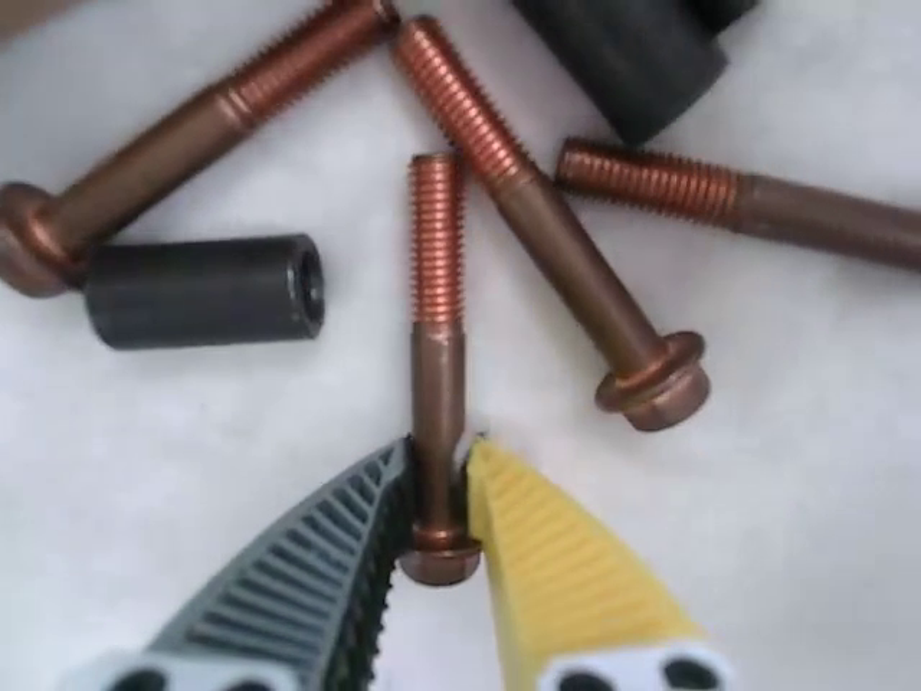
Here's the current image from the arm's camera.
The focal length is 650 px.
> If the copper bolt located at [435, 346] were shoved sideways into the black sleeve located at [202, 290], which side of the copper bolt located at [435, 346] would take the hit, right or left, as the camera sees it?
left
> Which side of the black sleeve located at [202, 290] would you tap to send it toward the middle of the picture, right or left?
left
